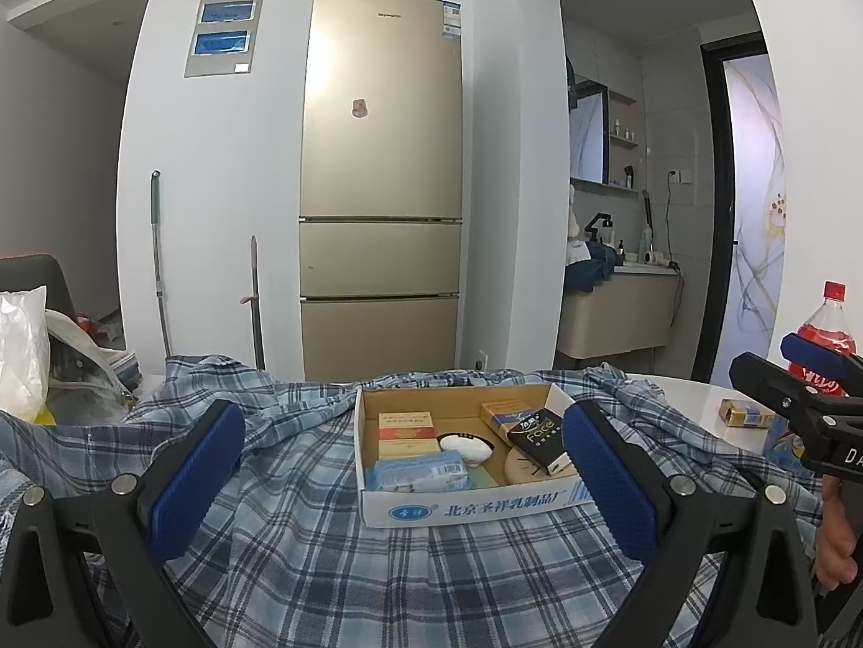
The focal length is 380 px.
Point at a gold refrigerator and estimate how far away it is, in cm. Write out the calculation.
Pixel: (382, 147)
Edge pixels: (300, 185), (461, 188)
Size in pixels = √((461 - 300)² + (188 - 185)²) = 161 px
Physical size ≈ 51.8 cm
Depth = focal length × physical size / size in pixels = 380 × 51.8 / 161 = 122.3 cm
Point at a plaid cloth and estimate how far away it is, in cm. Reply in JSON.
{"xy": [299, 591], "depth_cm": 18.6}
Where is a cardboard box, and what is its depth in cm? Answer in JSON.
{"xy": [454, 409], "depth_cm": 43.5}
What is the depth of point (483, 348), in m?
1.68
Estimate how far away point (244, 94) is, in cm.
143.9
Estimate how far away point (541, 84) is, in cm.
129.8
